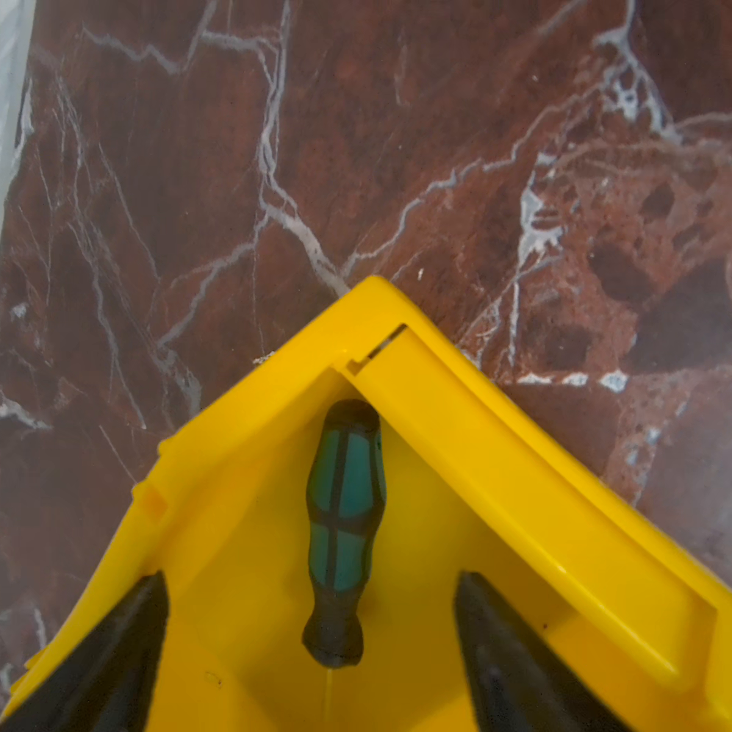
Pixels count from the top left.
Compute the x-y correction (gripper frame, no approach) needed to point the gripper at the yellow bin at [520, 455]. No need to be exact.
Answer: right by 5 cm, up by 3 cm
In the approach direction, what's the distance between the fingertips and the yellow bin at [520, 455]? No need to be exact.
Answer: roughly 1 cm
